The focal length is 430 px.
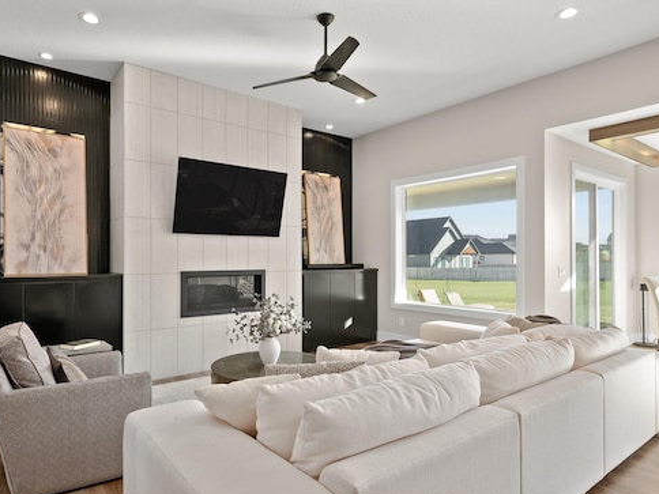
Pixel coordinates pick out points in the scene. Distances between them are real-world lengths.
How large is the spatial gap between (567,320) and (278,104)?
3.99 meters

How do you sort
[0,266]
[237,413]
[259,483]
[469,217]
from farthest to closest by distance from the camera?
[469,217]
[0,266]
[237,413]
[259,483]

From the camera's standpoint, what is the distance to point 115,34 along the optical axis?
3.35 m

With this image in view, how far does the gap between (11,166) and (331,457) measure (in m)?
3.90

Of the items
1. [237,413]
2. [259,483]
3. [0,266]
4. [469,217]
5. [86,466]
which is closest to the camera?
[259,483]

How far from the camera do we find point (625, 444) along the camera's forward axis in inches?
100

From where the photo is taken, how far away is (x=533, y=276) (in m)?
4.62

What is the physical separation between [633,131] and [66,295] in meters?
5.44

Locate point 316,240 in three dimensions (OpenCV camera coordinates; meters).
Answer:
(-0.19, -0.09, 5.99)

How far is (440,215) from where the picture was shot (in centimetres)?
584

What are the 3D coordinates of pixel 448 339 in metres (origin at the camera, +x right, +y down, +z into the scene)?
(1.05, 0.82, 3.93)

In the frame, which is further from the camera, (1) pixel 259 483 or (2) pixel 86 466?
(2) pixel 86 466

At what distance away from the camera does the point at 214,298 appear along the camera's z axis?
453 centimetres

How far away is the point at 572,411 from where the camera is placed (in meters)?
2.04

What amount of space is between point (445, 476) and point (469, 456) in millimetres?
138

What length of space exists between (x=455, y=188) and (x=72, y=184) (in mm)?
4393

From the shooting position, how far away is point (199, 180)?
428 centimetres

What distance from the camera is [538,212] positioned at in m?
4.60

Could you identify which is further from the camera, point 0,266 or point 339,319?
point 339,319

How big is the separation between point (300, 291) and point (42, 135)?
125 inches

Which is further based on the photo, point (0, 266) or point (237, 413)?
point (0, 266)

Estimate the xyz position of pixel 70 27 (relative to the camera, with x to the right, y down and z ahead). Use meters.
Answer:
(-2.04, -1.73, 3.22)

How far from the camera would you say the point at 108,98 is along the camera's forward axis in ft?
13.9
